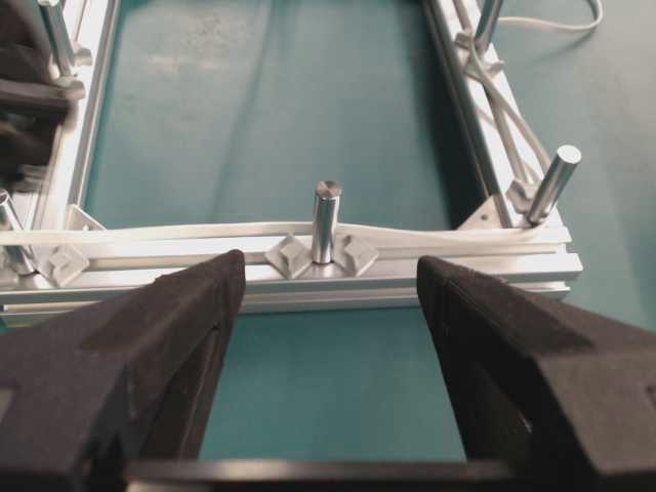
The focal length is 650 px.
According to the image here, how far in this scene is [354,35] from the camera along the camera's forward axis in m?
0.514

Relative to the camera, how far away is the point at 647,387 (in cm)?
9.0

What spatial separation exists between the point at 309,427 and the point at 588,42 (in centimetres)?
39.7

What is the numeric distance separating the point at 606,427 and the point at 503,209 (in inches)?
11.82

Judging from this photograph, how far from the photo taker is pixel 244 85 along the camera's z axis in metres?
0.471

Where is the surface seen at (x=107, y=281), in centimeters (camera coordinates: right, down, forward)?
(-10.7, 2.0, 33.3)

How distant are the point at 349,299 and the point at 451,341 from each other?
21.1cm

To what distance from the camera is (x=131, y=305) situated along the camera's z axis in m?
0.109

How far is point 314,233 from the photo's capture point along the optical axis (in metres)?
0.331

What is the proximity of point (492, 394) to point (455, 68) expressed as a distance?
1.215 ft

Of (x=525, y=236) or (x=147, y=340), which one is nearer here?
(x=147, y=340)

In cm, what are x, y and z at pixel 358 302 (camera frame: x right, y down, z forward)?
(2.3, 3.3, 35.5)

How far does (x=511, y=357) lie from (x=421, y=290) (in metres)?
0.055

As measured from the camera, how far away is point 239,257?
154mm

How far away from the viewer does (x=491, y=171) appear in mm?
397

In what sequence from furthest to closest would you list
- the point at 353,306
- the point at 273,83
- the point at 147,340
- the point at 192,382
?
1. the point at 273,83
2. the point at 353,306
3. the point at 192,382
4. the point at 147,340

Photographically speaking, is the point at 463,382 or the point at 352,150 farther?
the point at 352,150

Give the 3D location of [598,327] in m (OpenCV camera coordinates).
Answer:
(0.046, 0.014, 0.106)

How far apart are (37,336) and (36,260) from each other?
260 millimetres

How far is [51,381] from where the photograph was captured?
0.290 feet

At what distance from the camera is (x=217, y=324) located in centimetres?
13.9

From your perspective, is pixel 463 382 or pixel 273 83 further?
pixel 273 83

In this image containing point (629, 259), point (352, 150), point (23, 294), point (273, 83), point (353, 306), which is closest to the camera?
point (23, 294)
